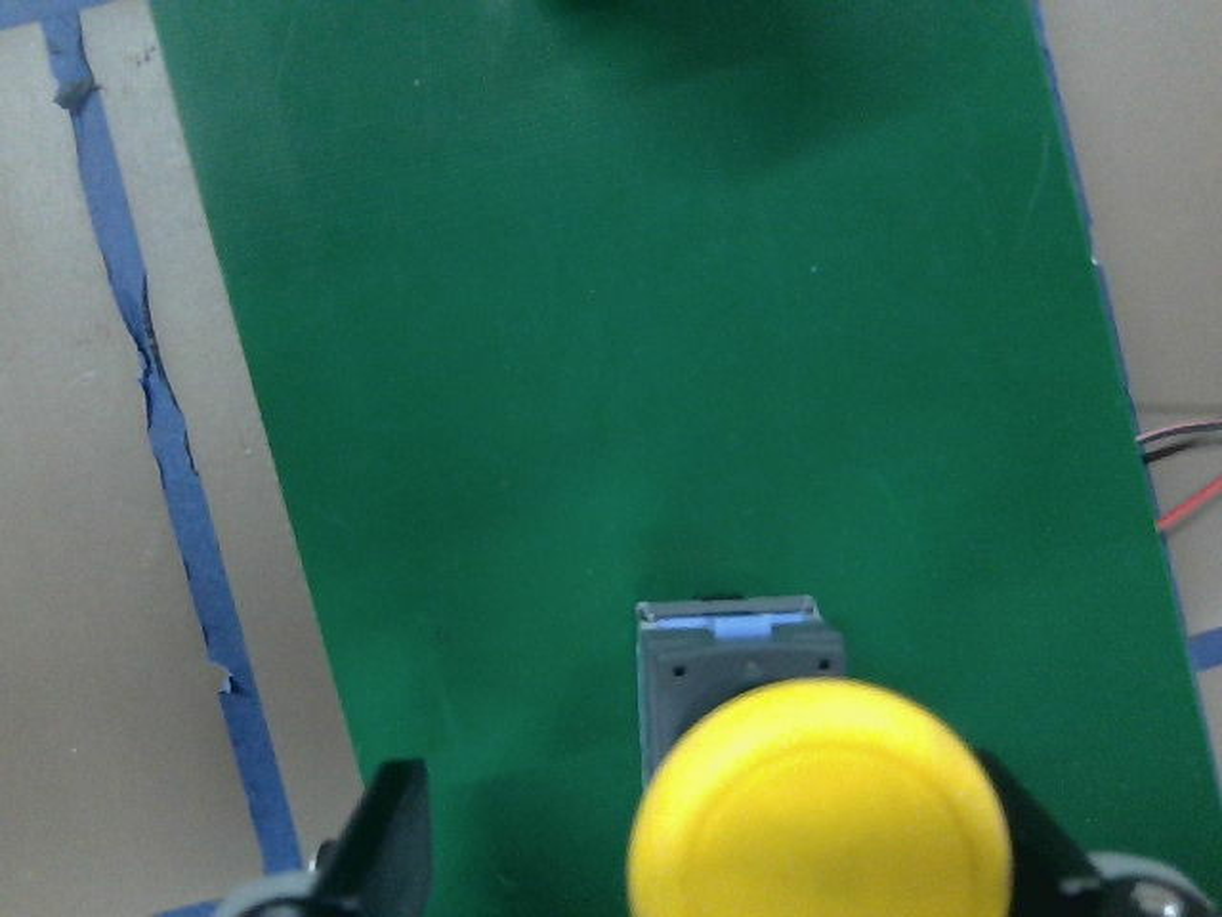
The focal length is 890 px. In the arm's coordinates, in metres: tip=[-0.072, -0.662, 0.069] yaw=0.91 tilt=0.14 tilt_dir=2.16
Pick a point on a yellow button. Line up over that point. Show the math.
Yellow button: pixel (821, 797)
Spot straight below the gripper: (680, 778)
Error right in the picture ≈ 0.009 m
Error up in the picture ≈ 0.019 m, after correcting for the viewing angle (in raw pixels, the point is below the landing spot)
Picture right, in the arm's axes = (cos(yaw), sin(yaw)) = (cos(0.91), sin(0.91)) = (0.614, 0.790)
Picture up, in the arm's axes = (-sin(yaw), cos(yaw)) = (-0.790, 0.614)
Move = error right × picture right + error up × picture up = 0.009 × (0.614, 0.790) + 0.019 × (-0.790, 0.614) = (-0.009, 0.019) m
New position = tip + move = (-0.072, -0.662) + (-0.009, 0.019) = (-0.081, -0.643) m
Length of the move = √((-0.009)² + 0.019²) = 0.021 m
Lined up already (within 0.02 m)? 0.021 ≥ 0.02, so no
